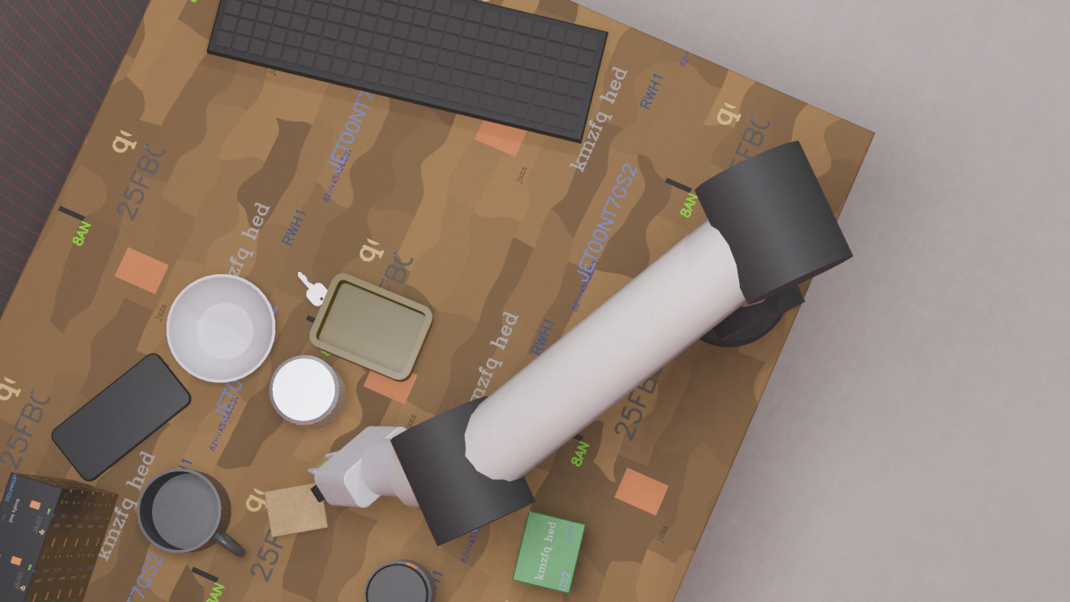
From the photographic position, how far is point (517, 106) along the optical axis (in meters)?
2.418

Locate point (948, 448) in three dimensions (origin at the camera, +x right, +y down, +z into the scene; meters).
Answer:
(0.612, 0.218, 3.191)

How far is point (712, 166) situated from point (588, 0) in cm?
89.2

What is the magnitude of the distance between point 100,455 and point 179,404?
10.3 cm

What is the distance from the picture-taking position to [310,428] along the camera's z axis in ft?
7.806

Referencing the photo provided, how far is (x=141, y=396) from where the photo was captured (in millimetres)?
2388

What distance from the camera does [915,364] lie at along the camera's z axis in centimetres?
320.4

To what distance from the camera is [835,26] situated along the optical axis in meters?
3.259

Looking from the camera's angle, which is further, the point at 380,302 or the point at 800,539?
the point at 800,539

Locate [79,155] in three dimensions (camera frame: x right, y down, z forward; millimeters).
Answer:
(-512, -164, 2425)

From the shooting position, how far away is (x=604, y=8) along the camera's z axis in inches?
128.32

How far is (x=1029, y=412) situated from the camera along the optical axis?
3198mm

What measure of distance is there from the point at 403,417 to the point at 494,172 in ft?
0.963

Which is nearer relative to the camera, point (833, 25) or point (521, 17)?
point (521, 17)

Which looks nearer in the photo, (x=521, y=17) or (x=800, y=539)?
(x=521, y=17)

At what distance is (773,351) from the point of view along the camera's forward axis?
2408mm

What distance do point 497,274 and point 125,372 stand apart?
426mm
